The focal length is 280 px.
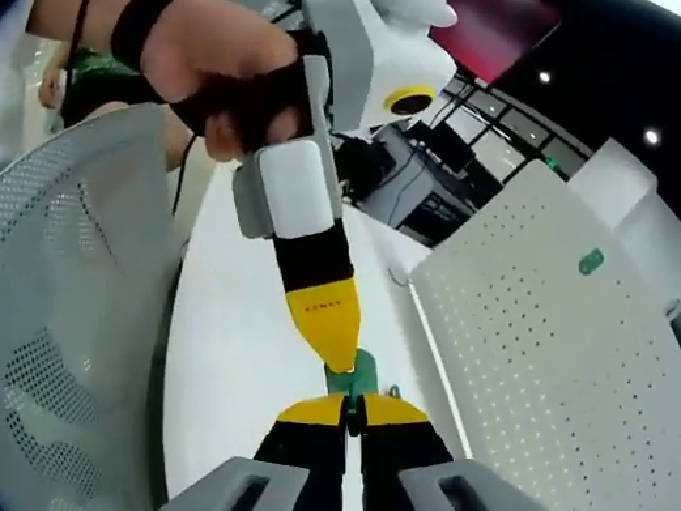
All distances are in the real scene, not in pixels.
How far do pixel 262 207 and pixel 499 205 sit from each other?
0.48m

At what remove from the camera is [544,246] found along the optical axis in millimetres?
350

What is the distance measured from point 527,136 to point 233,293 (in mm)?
4500

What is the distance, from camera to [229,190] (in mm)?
411

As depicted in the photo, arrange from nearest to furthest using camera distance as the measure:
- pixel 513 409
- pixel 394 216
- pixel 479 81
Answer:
pixel 513 409, pixel 479 81, pixel 394 216

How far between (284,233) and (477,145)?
4.74 m

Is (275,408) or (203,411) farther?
(275,408)

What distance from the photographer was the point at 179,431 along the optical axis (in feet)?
0.54

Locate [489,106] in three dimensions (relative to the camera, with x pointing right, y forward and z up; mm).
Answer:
(2563, 3821, 2655)

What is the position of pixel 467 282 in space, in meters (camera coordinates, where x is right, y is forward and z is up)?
(0.226, 0.456, -0.048)

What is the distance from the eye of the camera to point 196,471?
149mm

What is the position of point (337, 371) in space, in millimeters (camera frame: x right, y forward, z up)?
(-1, 111, -50)

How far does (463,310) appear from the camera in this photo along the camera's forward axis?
444 millimetres

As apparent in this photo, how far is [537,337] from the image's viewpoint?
1.041 ft

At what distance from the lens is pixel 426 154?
2744 millimetres

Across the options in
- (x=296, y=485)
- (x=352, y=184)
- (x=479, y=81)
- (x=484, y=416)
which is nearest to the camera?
(x=296, y=485)

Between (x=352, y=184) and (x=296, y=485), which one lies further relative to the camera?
(x=352, y=184)

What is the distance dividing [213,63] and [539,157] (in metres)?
4.28

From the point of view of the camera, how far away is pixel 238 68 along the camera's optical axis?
9.2 centimetres

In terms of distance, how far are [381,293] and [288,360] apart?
0.24 metres

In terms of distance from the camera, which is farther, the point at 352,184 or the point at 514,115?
the point at 514,115

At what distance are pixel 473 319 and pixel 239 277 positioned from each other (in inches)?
14.61

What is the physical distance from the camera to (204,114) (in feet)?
0.39
